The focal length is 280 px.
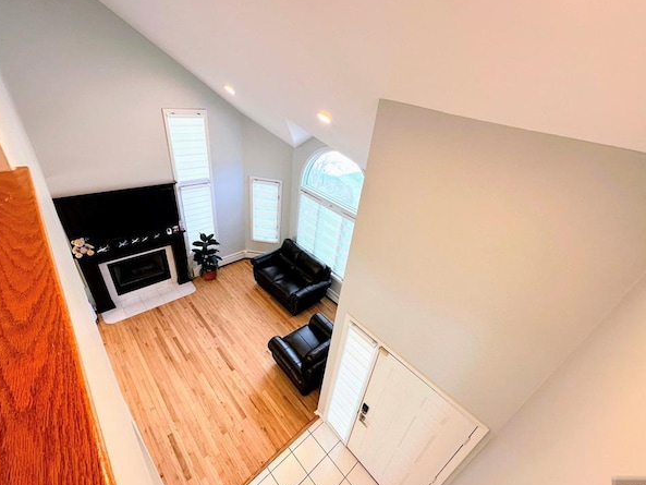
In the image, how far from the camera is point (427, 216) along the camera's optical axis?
73.1 inches

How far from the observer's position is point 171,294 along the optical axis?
5.63m

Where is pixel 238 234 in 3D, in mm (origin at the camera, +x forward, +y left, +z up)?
(6626, 1957, 168)

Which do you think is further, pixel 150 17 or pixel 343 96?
pixel 150 17

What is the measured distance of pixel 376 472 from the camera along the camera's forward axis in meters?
3.04

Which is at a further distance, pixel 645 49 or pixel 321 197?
pixel 321 197

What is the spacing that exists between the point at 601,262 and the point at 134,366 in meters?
5.39

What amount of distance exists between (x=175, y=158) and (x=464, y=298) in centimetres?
513

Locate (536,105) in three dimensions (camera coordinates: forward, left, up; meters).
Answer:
(1.14, -0.88, 0.56)

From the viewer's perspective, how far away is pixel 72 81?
3.85 meters

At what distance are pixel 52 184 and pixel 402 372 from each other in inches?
201

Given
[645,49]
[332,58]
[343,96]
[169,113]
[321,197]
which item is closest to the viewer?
[645,49]

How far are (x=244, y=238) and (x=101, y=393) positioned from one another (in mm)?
6142

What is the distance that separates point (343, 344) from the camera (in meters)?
2.90

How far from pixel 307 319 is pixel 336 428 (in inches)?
85.3

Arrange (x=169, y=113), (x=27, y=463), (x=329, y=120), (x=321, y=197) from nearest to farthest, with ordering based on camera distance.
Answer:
(x=27, y=463), (x=329, y=120), (x=169, y=113), (x=321, y=197)

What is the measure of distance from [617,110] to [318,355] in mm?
3682

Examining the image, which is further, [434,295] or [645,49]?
[434,295]

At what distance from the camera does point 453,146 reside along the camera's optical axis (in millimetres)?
1637

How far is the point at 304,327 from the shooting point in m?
4.61

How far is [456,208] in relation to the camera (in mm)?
1702

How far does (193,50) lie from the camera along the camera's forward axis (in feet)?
10.8

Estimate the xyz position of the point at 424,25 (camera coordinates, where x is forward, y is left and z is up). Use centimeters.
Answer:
(107, -38, 82)
